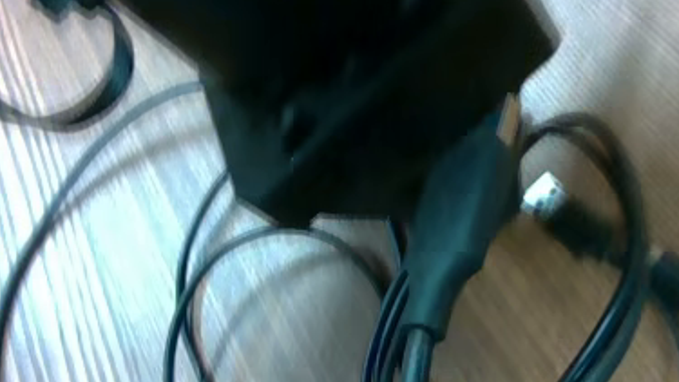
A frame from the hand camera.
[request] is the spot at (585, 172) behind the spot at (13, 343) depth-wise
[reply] No.
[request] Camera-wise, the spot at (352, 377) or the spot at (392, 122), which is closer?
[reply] The spot at (392, 122).
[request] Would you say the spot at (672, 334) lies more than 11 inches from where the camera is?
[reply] No.
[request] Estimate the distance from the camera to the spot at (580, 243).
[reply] 7.3 inches.
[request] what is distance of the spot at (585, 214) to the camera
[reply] 7.4 inches.
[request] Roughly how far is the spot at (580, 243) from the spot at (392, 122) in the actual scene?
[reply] 4.3 inches.
